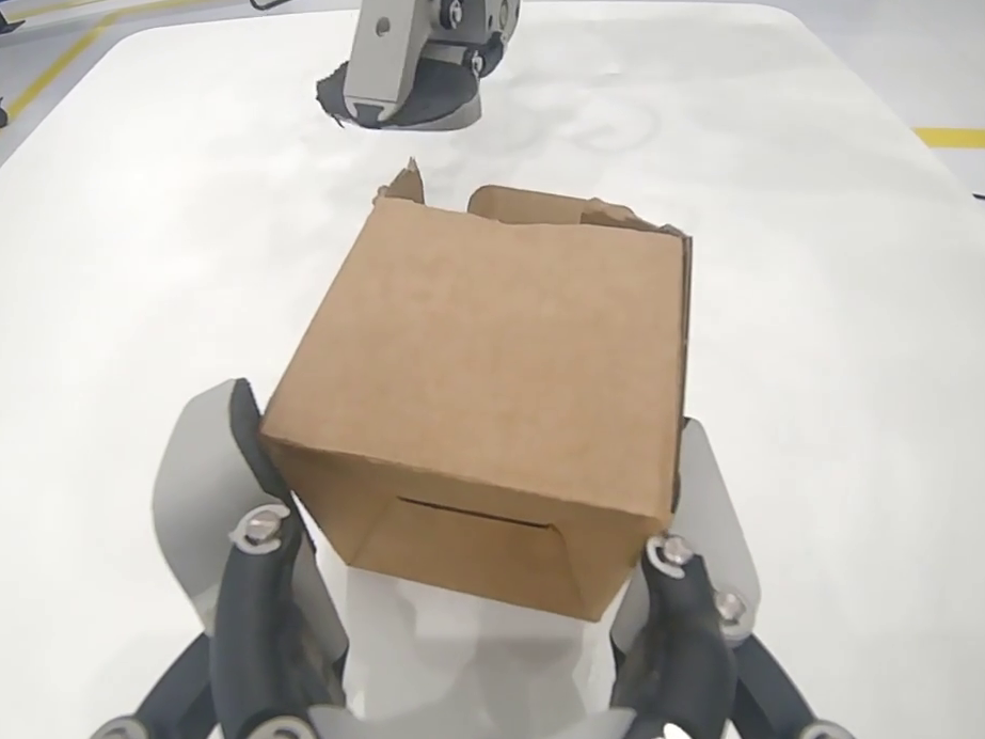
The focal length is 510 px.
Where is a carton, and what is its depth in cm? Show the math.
Location: (486, 367)
Endpoints: (300, 344), (678, 433)
Size in the image = √((678 − 300)² + (433 − 344)²) = 388 px
True size ≈ 8.0 cm
Depth = focal length × true size / size in the image = 510 × 8.0 / 388 = 10.5 cm
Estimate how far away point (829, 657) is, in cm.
14.4
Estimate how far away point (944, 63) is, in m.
1.576
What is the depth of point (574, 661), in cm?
14.6
